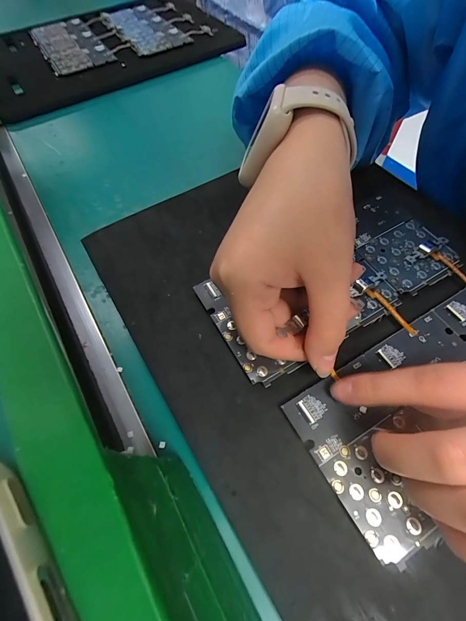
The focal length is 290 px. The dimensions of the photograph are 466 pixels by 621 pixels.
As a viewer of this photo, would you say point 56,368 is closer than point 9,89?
Yes

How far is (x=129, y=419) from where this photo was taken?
0.586 ft

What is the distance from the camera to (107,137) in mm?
418

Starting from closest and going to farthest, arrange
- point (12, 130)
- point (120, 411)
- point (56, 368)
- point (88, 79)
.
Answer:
point (56, 368), point (120, 411), point (12, 130), point (88, 79)

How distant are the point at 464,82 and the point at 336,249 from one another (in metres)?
0.166

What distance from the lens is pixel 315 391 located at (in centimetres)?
15.5

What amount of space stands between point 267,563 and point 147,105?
0.503m

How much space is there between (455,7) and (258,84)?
0.395ft

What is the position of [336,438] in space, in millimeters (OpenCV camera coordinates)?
(52, 64, 144)

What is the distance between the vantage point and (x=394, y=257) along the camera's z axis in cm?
19.5

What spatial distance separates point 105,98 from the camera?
36.2cm

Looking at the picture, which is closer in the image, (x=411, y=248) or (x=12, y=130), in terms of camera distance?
(x=411, y=248)

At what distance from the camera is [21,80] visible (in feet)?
1.192

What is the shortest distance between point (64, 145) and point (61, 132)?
0.023 m

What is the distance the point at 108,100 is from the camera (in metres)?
0.366

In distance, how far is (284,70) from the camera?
177mm

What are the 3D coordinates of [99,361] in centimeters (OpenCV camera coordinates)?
(-9.1, 3.5, 19.6)

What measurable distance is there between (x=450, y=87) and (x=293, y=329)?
196mm

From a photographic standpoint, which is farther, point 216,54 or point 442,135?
point 216,54

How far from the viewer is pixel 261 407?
15.7 centimetres

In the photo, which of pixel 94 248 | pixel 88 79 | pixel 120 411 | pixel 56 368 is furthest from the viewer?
pixel 88 79

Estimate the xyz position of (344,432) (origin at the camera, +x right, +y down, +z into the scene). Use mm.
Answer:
(57, 62, 145)

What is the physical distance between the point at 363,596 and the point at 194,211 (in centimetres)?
24.5
